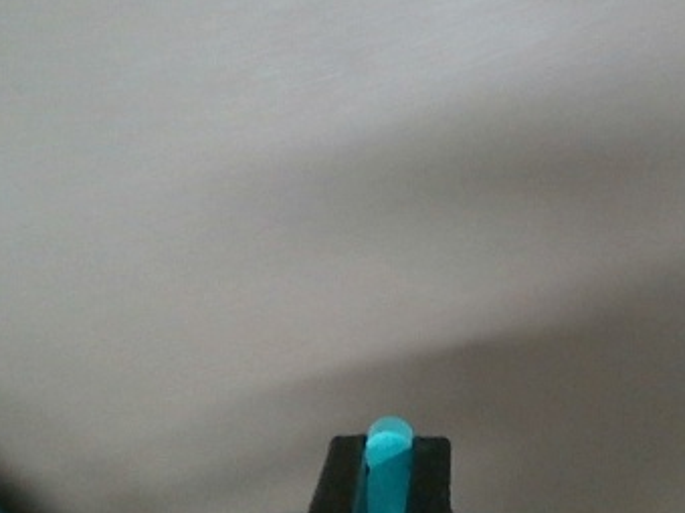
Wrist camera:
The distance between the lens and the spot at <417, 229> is 220 millimeters.
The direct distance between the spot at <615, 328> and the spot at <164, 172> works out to 136 millimeters.
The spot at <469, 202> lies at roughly 216 millimeters from the camera.
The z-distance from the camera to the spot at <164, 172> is 231 millimeters.
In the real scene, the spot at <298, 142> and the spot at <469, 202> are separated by 51 millimeters, point to point.
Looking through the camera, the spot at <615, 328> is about 216 millimeters away.
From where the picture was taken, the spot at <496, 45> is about 205 millimeters away.
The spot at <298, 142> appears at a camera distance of 221 millimeters.
